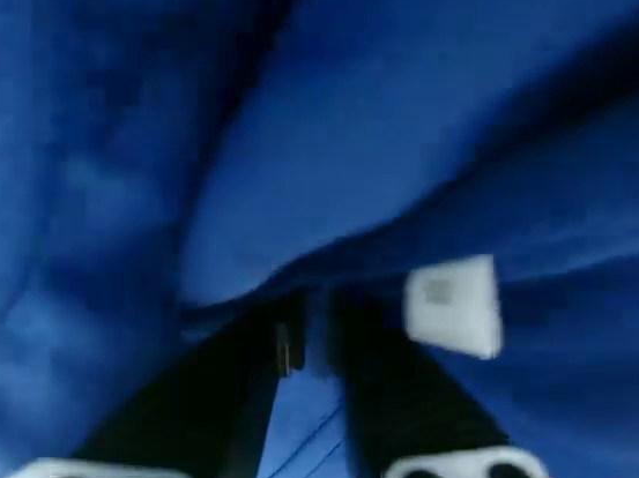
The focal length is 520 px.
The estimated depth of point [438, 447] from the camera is 84 millimeters.
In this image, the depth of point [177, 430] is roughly 87 millimeters.
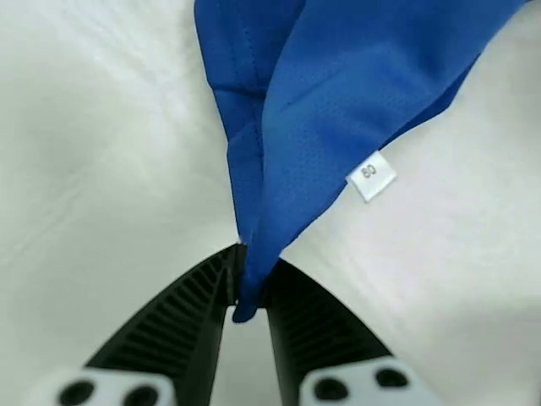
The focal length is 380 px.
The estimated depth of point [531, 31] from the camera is 137 millimeters.
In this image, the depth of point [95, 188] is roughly 197 millimeters.
